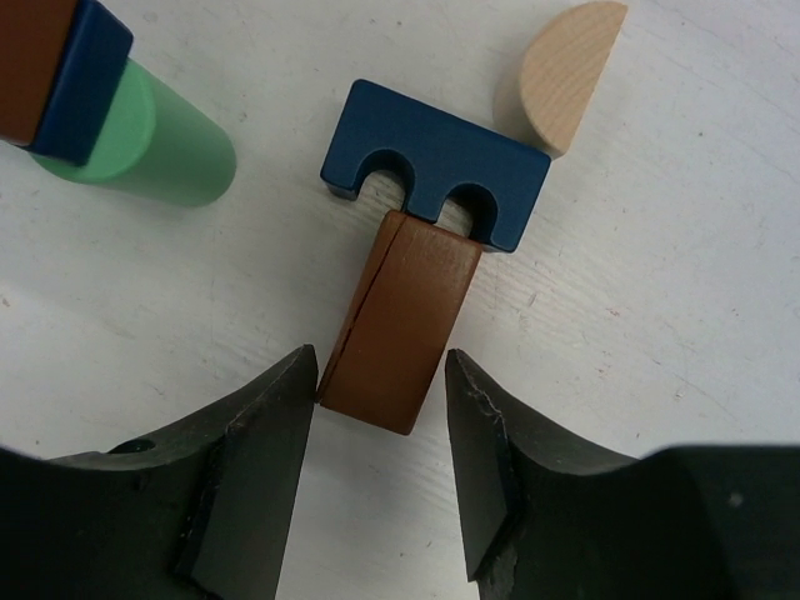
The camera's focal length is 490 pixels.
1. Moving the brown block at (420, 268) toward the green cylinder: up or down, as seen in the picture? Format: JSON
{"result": "up"}
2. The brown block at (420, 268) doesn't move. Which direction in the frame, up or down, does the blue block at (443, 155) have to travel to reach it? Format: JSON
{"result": "down"}
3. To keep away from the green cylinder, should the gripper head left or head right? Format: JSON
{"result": "right"}
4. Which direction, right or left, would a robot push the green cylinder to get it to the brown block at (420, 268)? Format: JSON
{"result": "right"}
